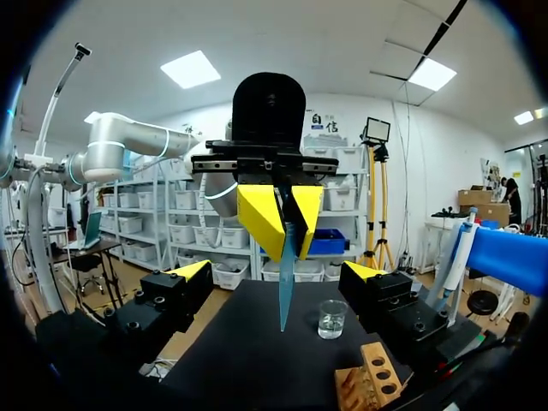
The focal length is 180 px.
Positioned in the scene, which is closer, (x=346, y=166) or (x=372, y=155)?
(x=372, y=155)

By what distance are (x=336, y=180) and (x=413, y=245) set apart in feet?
5.22

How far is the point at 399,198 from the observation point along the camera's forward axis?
211.0cm

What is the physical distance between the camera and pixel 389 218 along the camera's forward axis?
2124 millimetres

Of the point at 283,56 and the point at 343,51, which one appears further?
the point at 283,56

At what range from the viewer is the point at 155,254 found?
2.34 m

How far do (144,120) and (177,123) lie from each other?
0.92 m

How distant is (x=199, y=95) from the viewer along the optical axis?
2.20 meters

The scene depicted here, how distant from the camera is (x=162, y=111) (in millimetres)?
2439

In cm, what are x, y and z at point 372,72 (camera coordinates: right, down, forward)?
(118.4, -158.8, 159.6)

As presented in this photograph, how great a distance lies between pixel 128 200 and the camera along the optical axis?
218.3cm

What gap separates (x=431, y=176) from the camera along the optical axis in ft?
6.68

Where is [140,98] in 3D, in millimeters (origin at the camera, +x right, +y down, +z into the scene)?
(-2130, -1573, 1866)

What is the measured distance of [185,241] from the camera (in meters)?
1.94

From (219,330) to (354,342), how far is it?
1.047ft

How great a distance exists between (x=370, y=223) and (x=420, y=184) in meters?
1.43

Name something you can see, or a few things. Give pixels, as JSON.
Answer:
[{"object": "bluish test tube", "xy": [286, 265]}]

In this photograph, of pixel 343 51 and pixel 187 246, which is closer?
pixel 343 51
